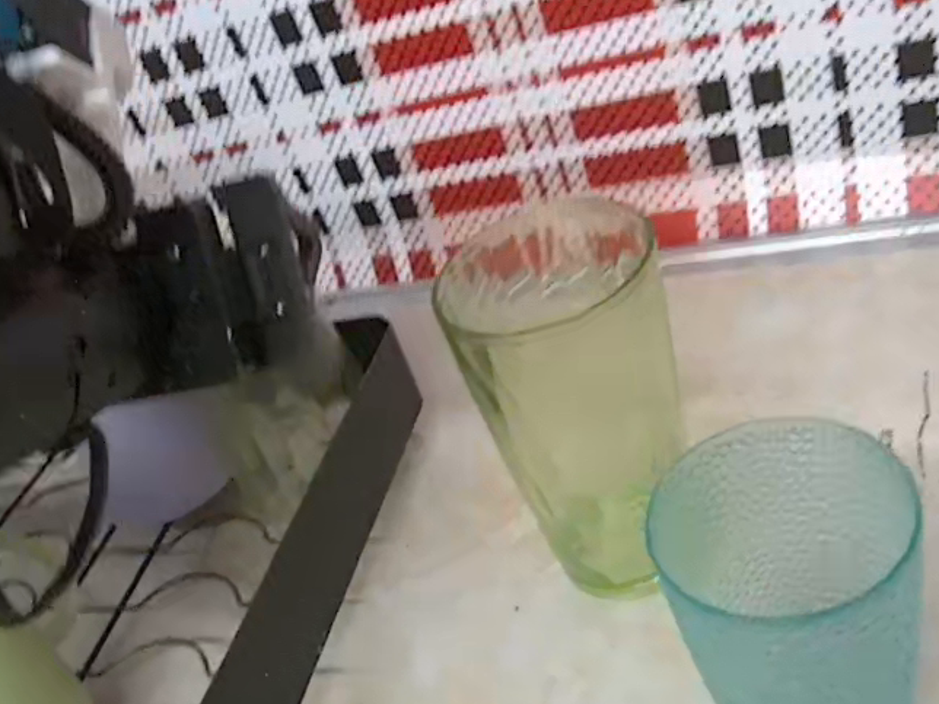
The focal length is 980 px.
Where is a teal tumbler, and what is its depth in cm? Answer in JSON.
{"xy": [823, 697], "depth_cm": 28.3}
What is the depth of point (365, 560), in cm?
48.8
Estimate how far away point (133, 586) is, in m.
0.498
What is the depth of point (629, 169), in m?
0.636
